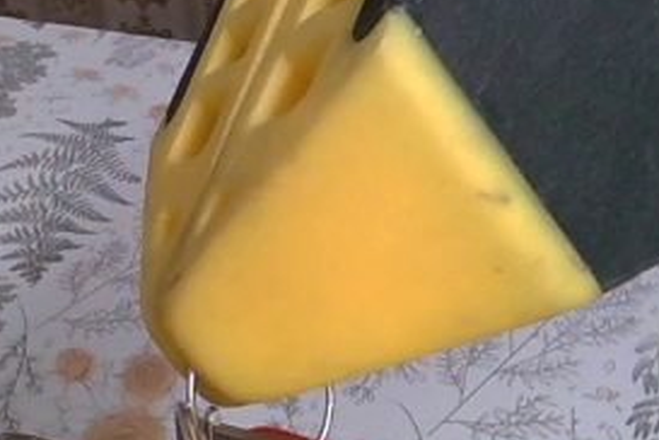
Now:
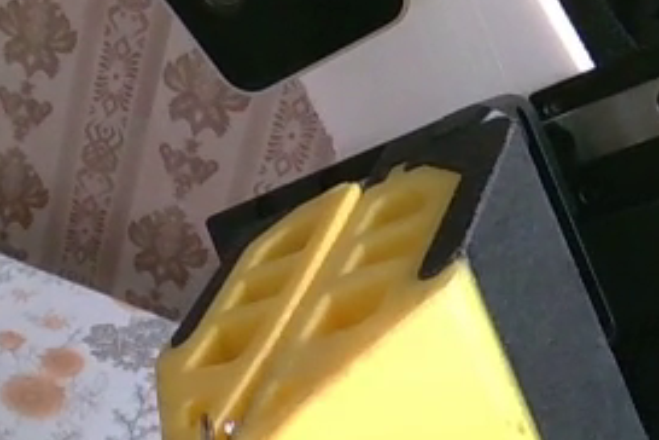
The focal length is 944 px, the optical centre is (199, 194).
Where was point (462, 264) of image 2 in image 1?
moved
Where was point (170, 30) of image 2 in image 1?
out of view
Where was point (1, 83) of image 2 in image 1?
out of view
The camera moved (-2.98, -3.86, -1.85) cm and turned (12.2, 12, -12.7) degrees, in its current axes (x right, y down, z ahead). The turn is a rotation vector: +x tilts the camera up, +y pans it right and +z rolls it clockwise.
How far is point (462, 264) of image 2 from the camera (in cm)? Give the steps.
In image 1: it moved, so can't triangulate
Depth ~ 10.8 cm
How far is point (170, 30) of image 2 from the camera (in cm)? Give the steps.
In image 1: out of view, so can't triangulate
Depth ~ 68.7 cm
